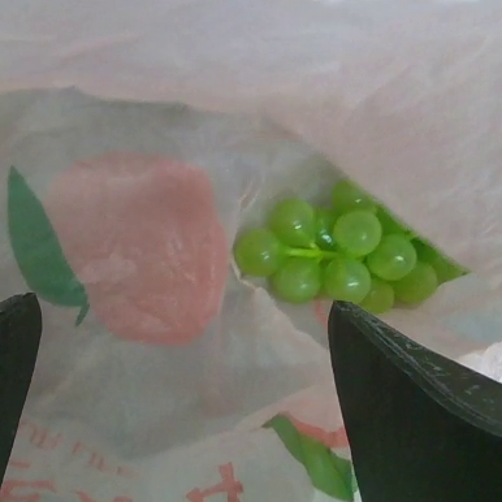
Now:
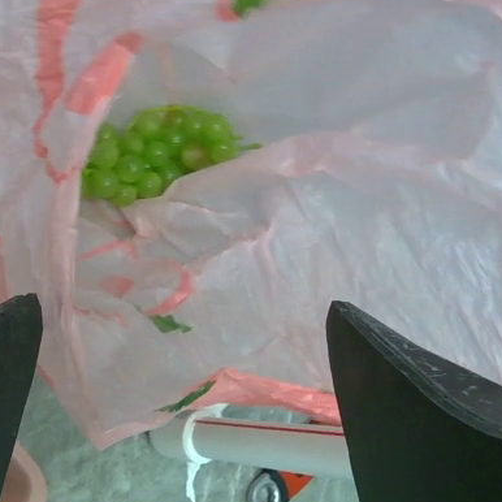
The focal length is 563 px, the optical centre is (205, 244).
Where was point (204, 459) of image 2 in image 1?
out of view
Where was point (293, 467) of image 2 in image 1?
out of view
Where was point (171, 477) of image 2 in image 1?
out of view
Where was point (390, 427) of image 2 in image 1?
on the gripper
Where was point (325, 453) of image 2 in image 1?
out of view
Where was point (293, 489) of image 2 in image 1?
out of view
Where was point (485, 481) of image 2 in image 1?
on the gripper
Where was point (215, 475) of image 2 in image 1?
out of view
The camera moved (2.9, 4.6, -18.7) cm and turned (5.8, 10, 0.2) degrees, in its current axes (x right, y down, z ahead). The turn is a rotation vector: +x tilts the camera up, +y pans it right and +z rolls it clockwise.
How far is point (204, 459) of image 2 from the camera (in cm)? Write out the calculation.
Same point in image 1: out of view, so can't triangulate
Estimated depth ≈ 35.1 cm
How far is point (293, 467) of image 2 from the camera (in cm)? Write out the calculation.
Same point in image 1: out of view, so can't triangulate
Estimated depth ≈ 29.8 cm
